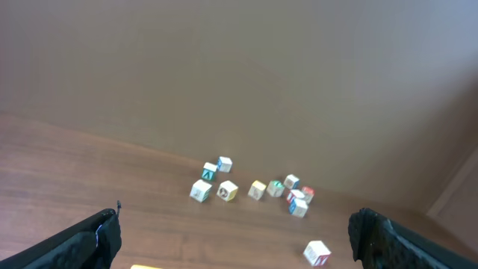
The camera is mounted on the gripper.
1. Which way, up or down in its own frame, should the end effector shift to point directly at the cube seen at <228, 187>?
down
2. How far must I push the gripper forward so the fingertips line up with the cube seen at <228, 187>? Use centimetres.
35.4 cm
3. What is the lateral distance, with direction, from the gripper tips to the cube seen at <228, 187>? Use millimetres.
left: 24 mm
